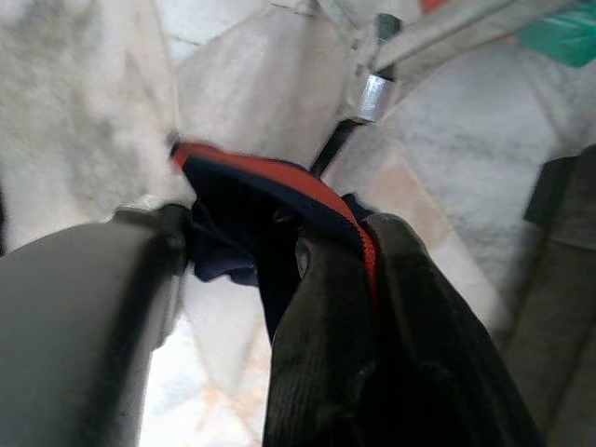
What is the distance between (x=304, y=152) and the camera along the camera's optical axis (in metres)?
0.566

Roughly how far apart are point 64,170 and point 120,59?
166 mm

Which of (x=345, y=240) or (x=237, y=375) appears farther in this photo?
(x=237, y=375)

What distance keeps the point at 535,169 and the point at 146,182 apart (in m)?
0.662

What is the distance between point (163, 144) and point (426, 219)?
43.6 cm

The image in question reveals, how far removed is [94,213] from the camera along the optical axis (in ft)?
1.697

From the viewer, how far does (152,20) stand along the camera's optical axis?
0.493 m

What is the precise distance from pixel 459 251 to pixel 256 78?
1.490ft

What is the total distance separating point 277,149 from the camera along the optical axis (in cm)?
55.6

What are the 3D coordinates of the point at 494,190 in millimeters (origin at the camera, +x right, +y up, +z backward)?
(346, 44, -665)

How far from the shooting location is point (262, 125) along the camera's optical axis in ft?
1.787

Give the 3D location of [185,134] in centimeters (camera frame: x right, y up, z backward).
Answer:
(-15.8, 11.3, -52.5)

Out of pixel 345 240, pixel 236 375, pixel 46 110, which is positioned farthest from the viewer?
pixel 236 375

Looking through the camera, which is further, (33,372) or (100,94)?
(100,94)

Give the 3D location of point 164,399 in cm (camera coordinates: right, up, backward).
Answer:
(-21.5, -29.5, -59.4)

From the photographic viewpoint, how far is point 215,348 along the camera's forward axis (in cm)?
59.8

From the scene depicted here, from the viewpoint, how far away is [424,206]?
63.7 centimetres

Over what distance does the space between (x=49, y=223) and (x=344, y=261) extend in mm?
558

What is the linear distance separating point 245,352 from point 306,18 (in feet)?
1.703

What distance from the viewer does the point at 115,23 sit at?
485mm

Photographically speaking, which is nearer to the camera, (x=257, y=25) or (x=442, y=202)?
(x=257, y=25)

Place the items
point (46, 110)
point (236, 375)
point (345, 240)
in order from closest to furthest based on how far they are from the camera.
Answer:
point (345, 240)
point (46, 110)
point (236, 375)

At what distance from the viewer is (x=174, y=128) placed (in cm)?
52.1
